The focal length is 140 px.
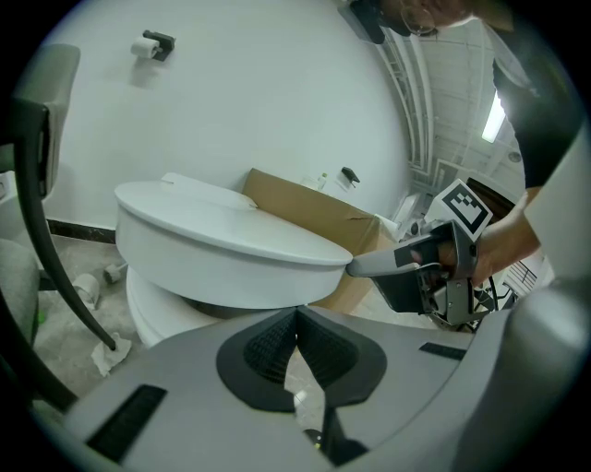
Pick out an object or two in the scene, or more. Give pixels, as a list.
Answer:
- paper holder (152, 44)
- white toilet (156, 309)

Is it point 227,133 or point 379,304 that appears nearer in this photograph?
point 227,133

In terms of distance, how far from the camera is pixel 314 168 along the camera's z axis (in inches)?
43.15

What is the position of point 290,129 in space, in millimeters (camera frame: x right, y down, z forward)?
(-20, -732, 809)

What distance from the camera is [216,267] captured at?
0.251 ft

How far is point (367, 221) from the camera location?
303 millimetres

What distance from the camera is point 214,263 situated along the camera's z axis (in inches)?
2.98

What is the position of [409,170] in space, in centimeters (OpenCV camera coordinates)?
(277.8, -161.5, 258.4)

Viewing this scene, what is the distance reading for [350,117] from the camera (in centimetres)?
100.4

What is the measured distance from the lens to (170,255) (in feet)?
0.227

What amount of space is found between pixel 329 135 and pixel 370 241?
110.9 centimetres

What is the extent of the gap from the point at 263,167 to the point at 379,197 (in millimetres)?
2192

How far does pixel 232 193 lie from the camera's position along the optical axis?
61.0 centimetres

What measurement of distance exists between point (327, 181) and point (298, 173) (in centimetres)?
36.2

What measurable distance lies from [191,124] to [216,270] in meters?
0.859

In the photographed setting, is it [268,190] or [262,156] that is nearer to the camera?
[268,190]

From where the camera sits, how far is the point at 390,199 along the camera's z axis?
8.404 feet

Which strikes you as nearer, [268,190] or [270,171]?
[268,190]
